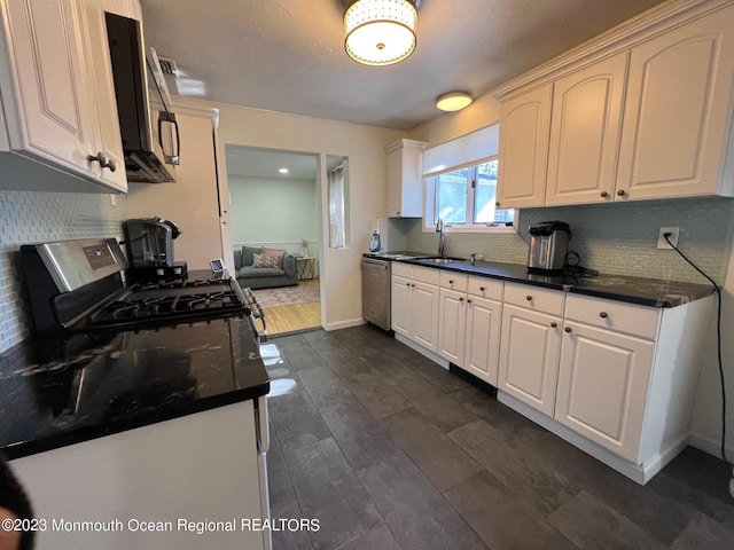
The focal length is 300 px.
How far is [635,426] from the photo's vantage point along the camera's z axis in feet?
4.49

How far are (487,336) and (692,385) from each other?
1.02 meters

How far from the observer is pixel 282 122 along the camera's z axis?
3000 mm

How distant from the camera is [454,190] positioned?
10.5ft

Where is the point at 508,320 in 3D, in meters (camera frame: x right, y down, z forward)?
(0.90, 0.29, 1.91)

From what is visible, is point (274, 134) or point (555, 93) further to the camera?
point (274, 134)

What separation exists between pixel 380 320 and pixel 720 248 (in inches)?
98.8

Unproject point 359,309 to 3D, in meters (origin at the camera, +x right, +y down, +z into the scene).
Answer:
(-0.09, 0.43, 3.71)

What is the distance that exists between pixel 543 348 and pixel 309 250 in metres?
6.06

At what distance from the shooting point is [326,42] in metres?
1.87

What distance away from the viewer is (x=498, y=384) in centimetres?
202

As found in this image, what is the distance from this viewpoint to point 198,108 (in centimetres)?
219

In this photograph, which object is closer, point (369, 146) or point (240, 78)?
point (240, 78)

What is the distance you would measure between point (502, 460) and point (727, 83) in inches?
77.0

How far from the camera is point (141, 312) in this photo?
44.9 inches

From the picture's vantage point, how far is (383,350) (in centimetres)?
294

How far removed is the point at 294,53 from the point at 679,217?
2.47 metres

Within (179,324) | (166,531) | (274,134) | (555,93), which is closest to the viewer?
(166,531)

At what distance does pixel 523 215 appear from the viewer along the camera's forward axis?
2.43 m

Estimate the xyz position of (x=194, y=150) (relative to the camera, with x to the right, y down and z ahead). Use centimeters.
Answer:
(-127, -91, 221)

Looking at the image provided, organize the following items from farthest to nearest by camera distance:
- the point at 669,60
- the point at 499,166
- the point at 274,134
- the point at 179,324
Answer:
the point at 274,134 > the point at 499,166 > the point at 669,60 > the point at 179,324

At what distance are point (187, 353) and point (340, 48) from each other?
202cm

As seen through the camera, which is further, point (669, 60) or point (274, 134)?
point (274, 134)
